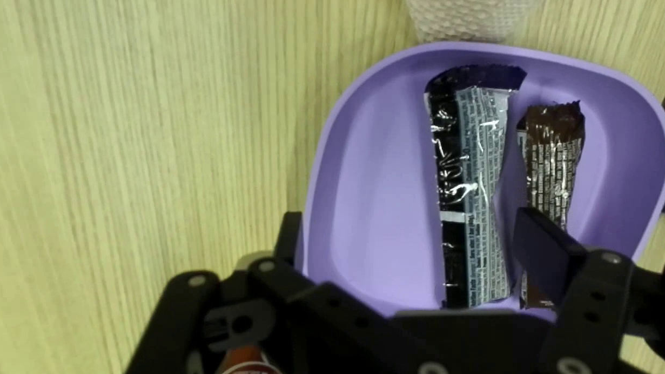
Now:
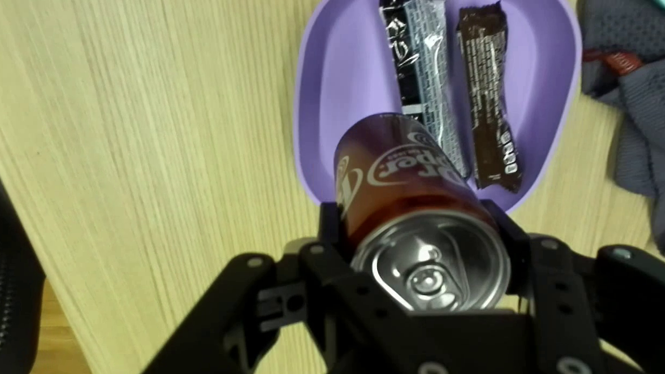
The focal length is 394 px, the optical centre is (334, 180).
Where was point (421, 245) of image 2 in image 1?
out of view
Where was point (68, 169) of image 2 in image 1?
[18, 240]
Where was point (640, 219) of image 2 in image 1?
out of view
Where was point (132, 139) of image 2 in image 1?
[100, 213]
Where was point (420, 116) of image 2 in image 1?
[460, 226]
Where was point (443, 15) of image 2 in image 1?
[504, 111]
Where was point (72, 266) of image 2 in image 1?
[12, 350]
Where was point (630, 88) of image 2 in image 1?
out of view
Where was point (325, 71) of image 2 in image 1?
[347, 156]
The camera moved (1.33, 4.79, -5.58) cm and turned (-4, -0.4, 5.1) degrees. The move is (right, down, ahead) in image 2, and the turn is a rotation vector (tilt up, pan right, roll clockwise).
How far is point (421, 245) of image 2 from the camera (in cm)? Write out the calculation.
In image 1: out of view, so can't triangulate
Estimated depth ~ 12.8 cm
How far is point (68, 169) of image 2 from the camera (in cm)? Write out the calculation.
In image 1: (18, 240)
Lens distortion: small
Without the rotation = (18, 240) rotated by (4, 0.4, -5.1) degrees = (31, 239)
Shift in y = 239 - 169 = 70 px
Pixels from centre = 239 - 180 = 59 px
Depth = (focal length * move down - pixels from centre * move ahead) / shift = (394 * 4.79 - 59 * (-5.58)) / 70 = (1887.26 - (-329.22)) / 70 = 2216.48 / 70 = 31.7 cm
